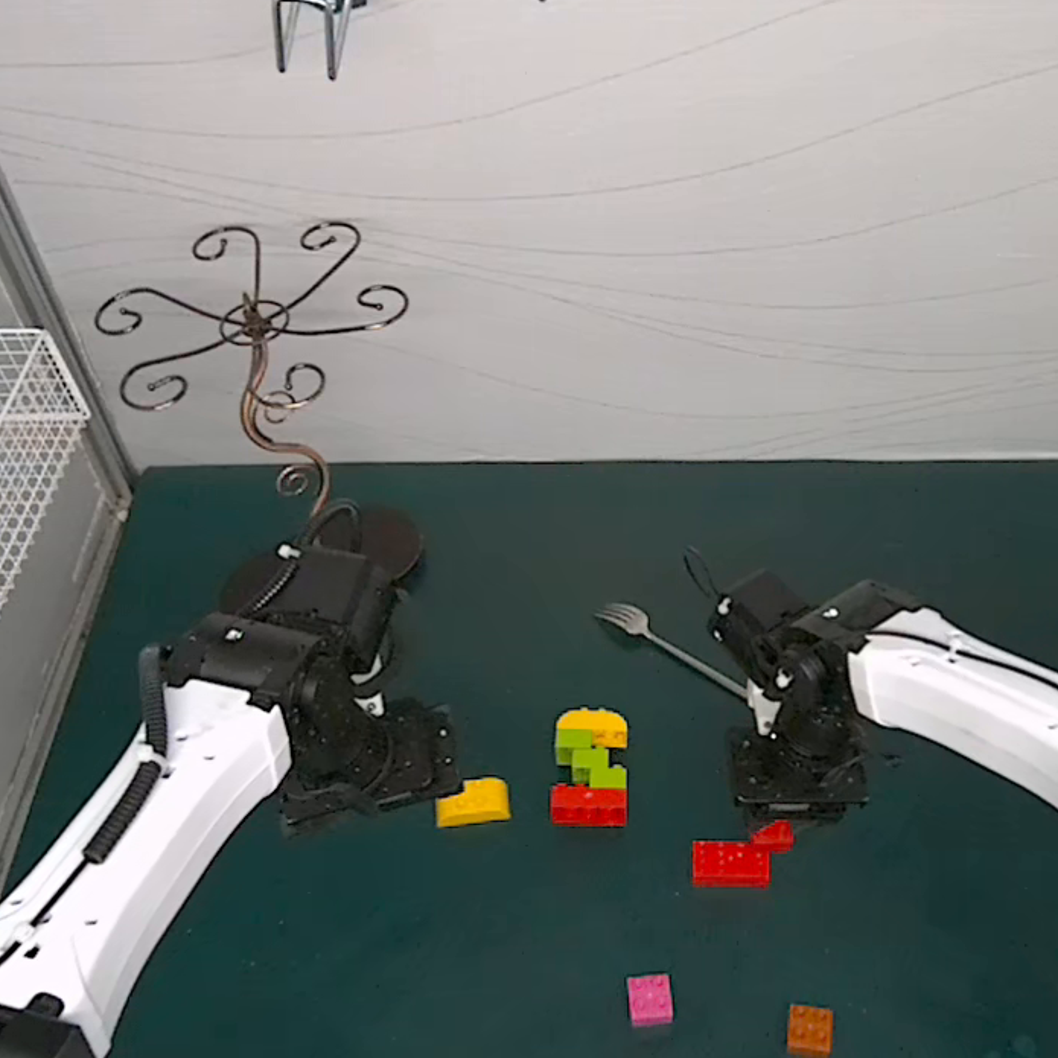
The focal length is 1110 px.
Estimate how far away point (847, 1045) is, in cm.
83.6
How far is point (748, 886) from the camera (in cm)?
93.3
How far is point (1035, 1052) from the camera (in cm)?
84.7
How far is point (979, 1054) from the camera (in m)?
0.848
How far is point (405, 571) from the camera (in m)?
1.128
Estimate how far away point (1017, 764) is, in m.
0.581
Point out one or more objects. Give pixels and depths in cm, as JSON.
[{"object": "small red brick", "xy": [576, 806], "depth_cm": 95.9}, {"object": "orange brick", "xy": [810, 1026], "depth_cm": 84.1}, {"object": "brown metal hook stand", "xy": [384, 547], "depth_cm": 113.9}, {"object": "silver metal spoon", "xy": [617, 614], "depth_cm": 110.7}, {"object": "pink brick", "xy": [652, 999], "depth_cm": 85.7}]
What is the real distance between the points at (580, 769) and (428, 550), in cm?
31.7
